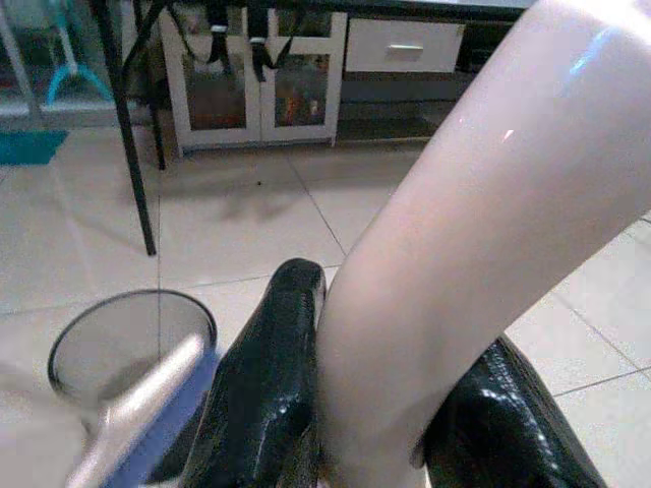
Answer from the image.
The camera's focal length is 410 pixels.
1. am i right that the pale dustpan handle located at (136,392) is further from camera than the point at (546,402)
(Y/N)
Y.
2. What depth would a depth sensor at the camera report for the point at (377,339)?
The point at (377,339) sits about 5.9cm away.
3. Tell me the distance between the point at (308,334) and the pale dustpan handle located at (136,392).
Best guess: 56.4cm.
4. how far away is the point at (162,277) from the point at (282,59)
Just about 61.8cm.
5. Tell me: the point at (308,334) or the point at (282,59), which is nearer the camera?
Should be the point at (308,334).
6. Depth estimate for the point at (475,369), please.
Estimated at 5.9cm.
